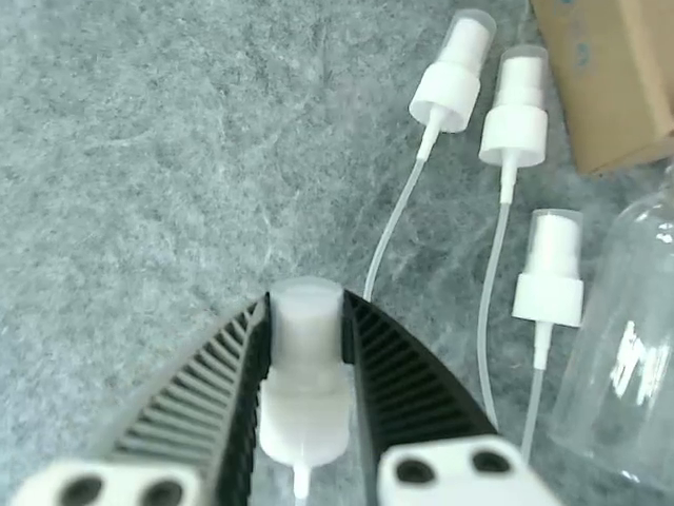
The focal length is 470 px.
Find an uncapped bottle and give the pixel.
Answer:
[622, 359]

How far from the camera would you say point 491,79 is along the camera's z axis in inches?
7.20

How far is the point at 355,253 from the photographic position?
182mm

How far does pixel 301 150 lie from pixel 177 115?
5.2cm

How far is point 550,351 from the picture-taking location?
0.574ft

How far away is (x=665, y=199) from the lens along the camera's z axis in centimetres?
17.4

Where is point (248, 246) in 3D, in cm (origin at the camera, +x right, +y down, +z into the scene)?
(-3.4, -0.4, 18.6)

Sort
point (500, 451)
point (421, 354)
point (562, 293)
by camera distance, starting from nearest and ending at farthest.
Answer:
point (500, 451), point (421, 354), point (562, 293)

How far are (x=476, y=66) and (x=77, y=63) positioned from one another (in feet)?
0.52

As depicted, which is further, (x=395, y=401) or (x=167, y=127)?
(x=167, y=127)

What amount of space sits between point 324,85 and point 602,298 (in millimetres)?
131

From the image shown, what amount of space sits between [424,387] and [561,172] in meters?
0.12

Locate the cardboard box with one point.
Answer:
(611, 73)

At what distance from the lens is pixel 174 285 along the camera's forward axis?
0.615 ft

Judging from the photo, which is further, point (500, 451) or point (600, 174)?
point (600, 174)

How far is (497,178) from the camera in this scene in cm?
17.9

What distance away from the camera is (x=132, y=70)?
0.19m

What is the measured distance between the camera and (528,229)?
0.584ft

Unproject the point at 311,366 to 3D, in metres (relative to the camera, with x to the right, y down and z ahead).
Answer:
(-0.007, 0.030, 0.128)
